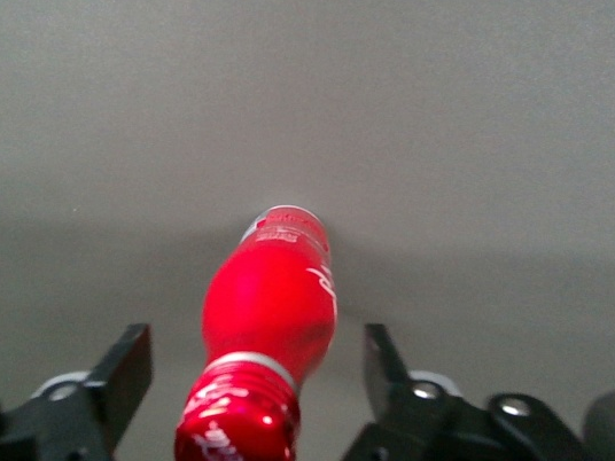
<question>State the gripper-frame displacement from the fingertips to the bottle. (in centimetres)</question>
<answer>right by 0.7 cm, up by 1.7 cm, back by 1.7 cm</answer>
